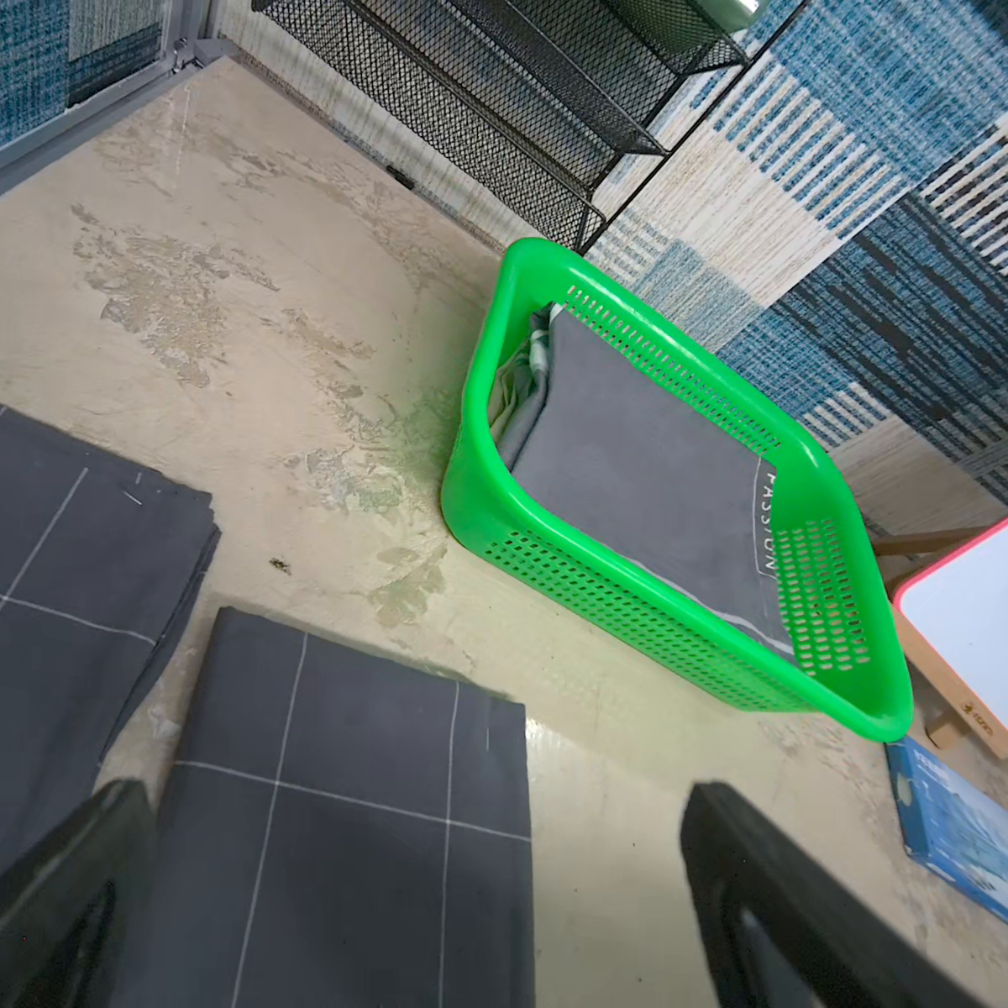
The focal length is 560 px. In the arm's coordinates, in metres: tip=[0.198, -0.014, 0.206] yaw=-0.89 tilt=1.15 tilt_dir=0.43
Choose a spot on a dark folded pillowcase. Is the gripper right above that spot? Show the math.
Dark folded pillowcase: at (339, 787)
Going straight down, the gripper lands at: (205, 871)
Offset right in the image ≈ 0.055 m
Offset up in the image ≈ 0.033 m
Image right, in the arm's axes = (cos(yaw), sin(yaw)) = (cos(-0.89), sin(-0.89)) = (0.629, -0.777)
Image up, in the arm's axes = (-sin(yaw), cos(yaw)) = (0.777, 0.629)
Move = offset right · image right + offset up · image up = 0.055 · (0.629, -0.777) + 0.033 · (0.777, 0.629) = (0.060, -0.022) m
Goal = tip + move = (0.198, -0.014) + (0.060, -0.022) = (0.258, -0.036) m
Distance to move = √(0.060² + (-0.022)²) = 0.064 m
Lined up (within 0.02 m)? 0.064 ≥ 0.02, so no
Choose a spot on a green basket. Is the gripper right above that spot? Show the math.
Green basket: at (480, 419)
Going straight down, the gripper lands at: (205, 871)
Offset right in the image ≈ 0.085 m
Offset up in the image ≈ 0.192 m
Image right, in the arm's axes = (cos(yaw), sin(yaw)) = (cos(-0.89), sin(-0.89)) = (0.629, -0.777)
Image up, in the arm's axes = (-sin(yaw), cos(yaw)) = (0.777, 0.629)
Move = offset right · image right + offset up · image up = 0.085 · (0.629, -0.777) + 0.192 · (0.777, 0.629) = (0.203, 0.055) m
Goal = tip + move = (0.198, -0.014) + (0.203, 0.055) = (0.401, 0.041) m
Distance to move = √(0.203² + 0.055²) = 0.210 m
Lined up (within 0.02 m)? 0.210 ≥ 0.02, so no
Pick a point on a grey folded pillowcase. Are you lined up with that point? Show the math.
Grey folded pillowcase: at (637, 454)
Going straight down, the gripper lands at: (205, 871)
Offset right in the image ≈ 0.247 m
Offset up in the image ≈ 0.249 m
Image right, in the arm's axes = (cos(yaw), sin(yaw)) = (cos(-0.89), sin(-0.89)) = (0.629, -0.777)
Image up, in the arm's axes = (-sin(yaw), cos(yaw)) = (0.777, 0.629)
Move = offset right · image right + offset up · image up = 0.247 · (0.629, -0.777) + 0.249 · (0.777, 0.629) = (0.349, -0.035) m
Goal = tip + move = (0.198, -0.014) + (0.349, -0.035) = (0.547, -0.049) m
Distance to move = √(0.349² + (-0.035)²) = 0.351 m
Lined up (within 0.02 m)? 0.351 ≥ 0.02, so no
